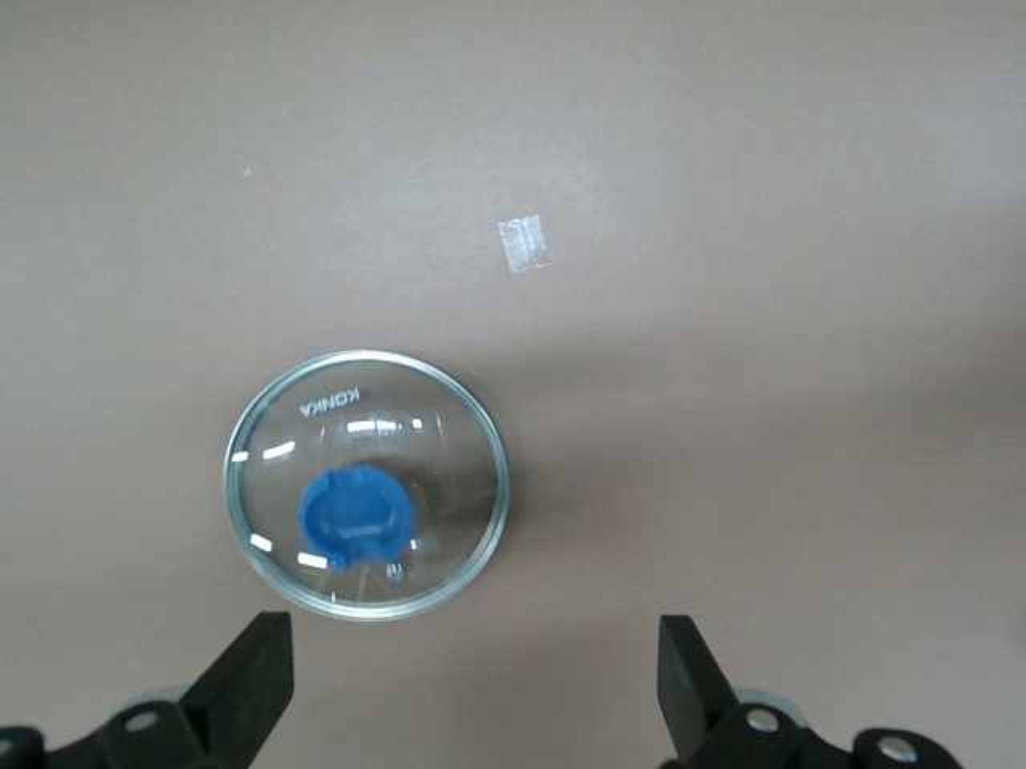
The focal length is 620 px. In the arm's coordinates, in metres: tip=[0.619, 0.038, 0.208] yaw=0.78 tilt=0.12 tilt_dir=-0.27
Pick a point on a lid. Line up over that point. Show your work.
Lid: pixel (419, 566)
Spot straight below the gripper: (479, 430)
Gap right in the picture ≈ -0.039 m
Gap up in the picture ≈ -0.082 m
Picture right, in the arm's axes = (cos(yaw), sin(yaw)) = (cos(0.78), sin(0.78)) = (0.711, 0.703)
Picture up, in the arm's axes = (-sin(yaw), cos(yaw)) = (-0.703, 0.711)
Move = gap right · picture right + gap up · picture up = -0.039 · (0.711, 0.703) + (-0.082) · (-0.703, 0.711) = (0.030, -0.086) m
Target = tip + move = (0.619, 0.038) + (0.030, -0.086) = (0.649, -0.048) m
Length of the move = √(0.030² + (-0.086)²) = 0.091 m
Lined up to begin with (within 0.02 m)? 0.091 ≥ 0.02, so no
